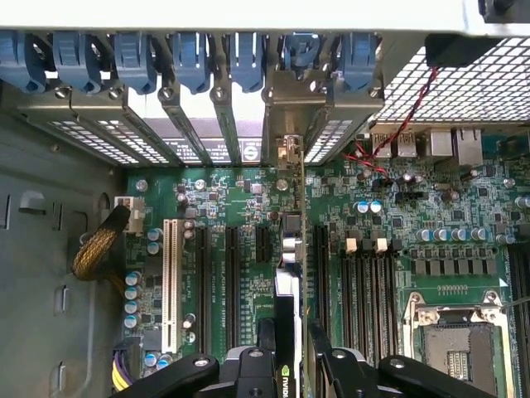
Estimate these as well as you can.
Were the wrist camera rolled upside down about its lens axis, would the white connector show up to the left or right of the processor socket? Right.
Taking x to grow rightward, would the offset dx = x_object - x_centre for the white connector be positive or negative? Negative.
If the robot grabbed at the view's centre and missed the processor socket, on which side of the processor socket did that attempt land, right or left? Left.
